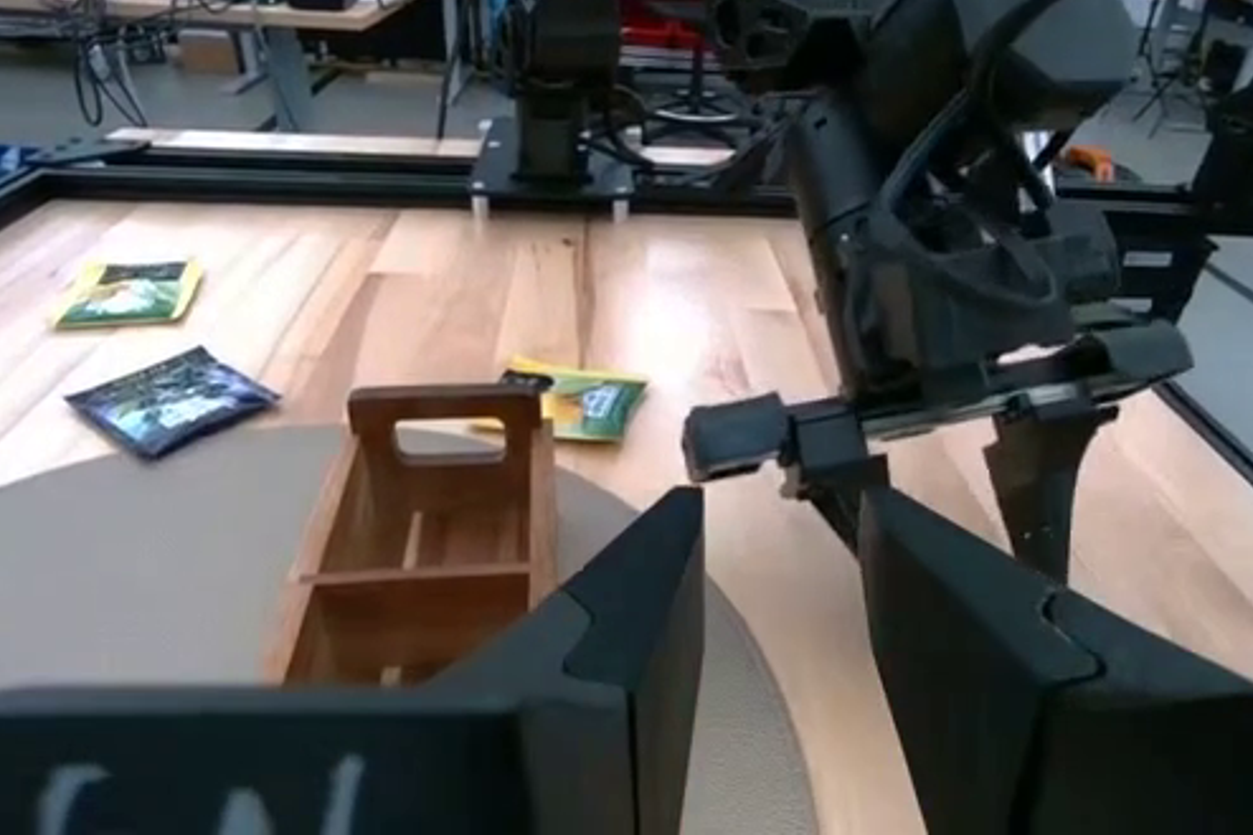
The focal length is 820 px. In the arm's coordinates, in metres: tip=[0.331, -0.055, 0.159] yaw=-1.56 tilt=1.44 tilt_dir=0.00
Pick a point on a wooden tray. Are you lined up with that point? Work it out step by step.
Wooden tray: at (442, 506)
Where the gripper would land if lowered vertically: below the image
Error right in the image ≈ -0.107 m
Error up in the image ≈ 0.179 m
Image right, in the arm's axes = (cos(yaw), sin(yaw)) = (cos(-1.56), sin(-1.56)) = (0.011, -1.000)
Image up, in the arm's axes = (-sin(yaw), cos(yaw)) = (1.000, 0.011)
Move = error right · image right + error up · image up = -0.107 · (0.011, -1.000) + 0.179 · (1.000, 0.011) = (0.178, 0.109) m
New position = tip + move = (0.331, -0.055) + (0.178, 0.109) = (0.509, 0.054) m
Length of the move = √(0.178² + 0.109²) = 0.209 m
Lined up (within 0.02 m)? 0.209 ≥ 0.02, so no
